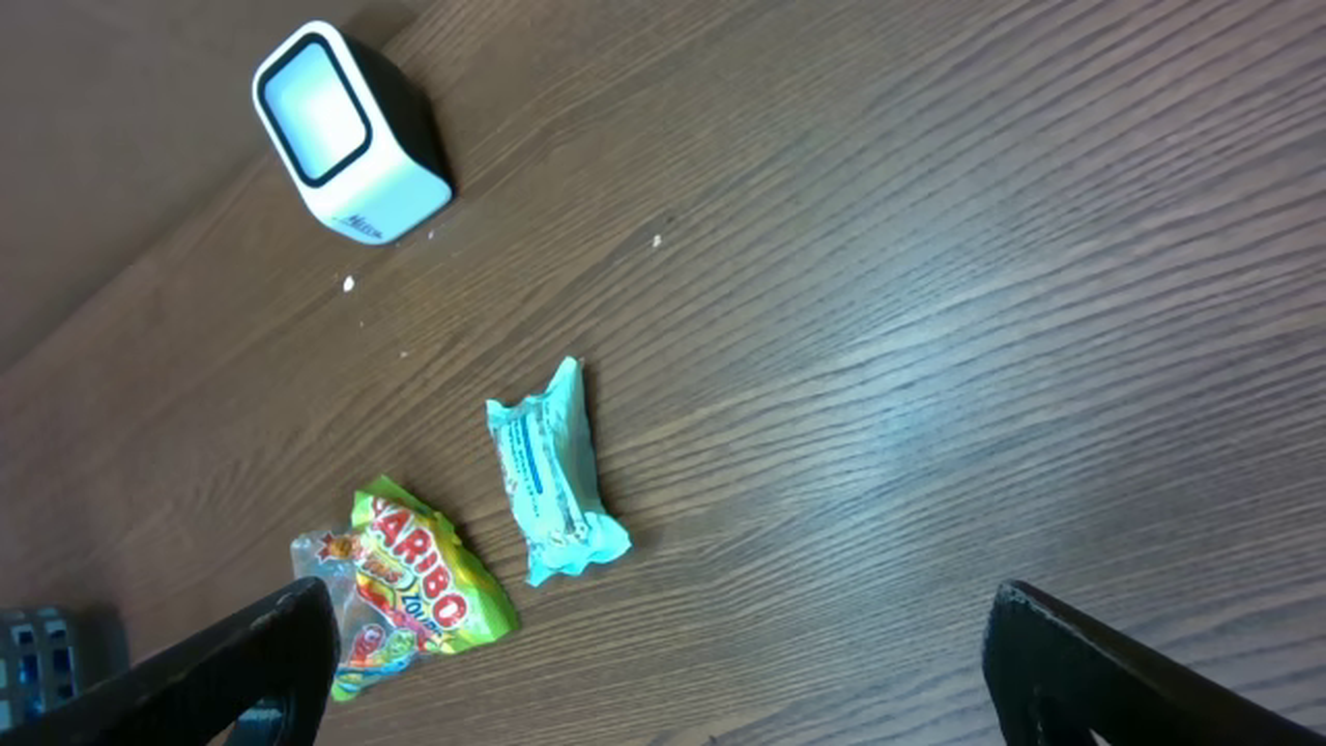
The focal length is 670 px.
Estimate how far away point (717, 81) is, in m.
0.40
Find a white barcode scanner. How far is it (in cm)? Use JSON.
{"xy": [342, 110], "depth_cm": 44.0}
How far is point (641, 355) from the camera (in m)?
0.41
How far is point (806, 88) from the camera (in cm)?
37.6
